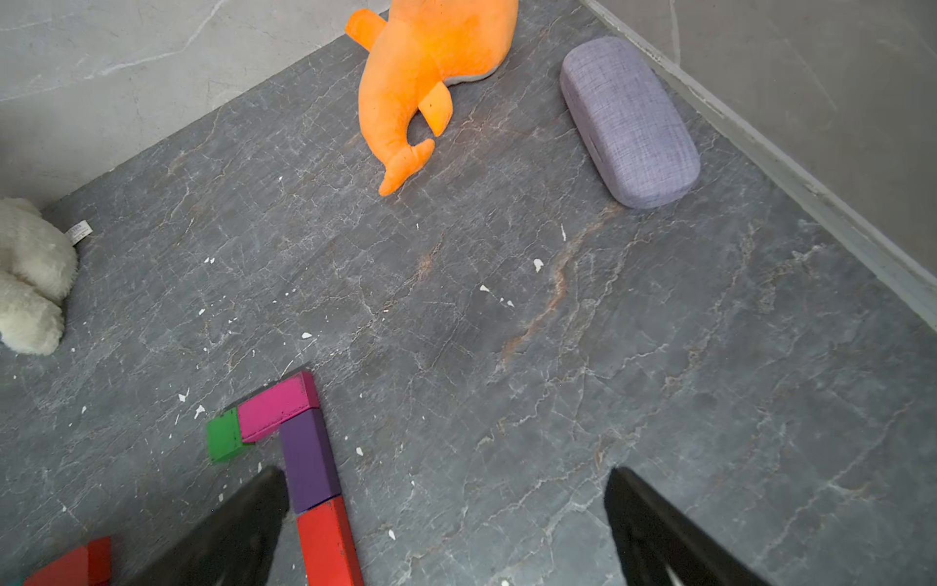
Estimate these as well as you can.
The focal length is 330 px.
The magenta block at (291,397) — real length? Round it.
Measured along its longest side, the magenta block at (291,397) is about 6 cm.
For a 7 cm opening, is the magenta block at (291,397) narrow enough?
Yes.
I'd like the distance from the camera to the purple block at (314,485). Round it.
The purple block at (314,485) has a depth from the camera of 23 cm.
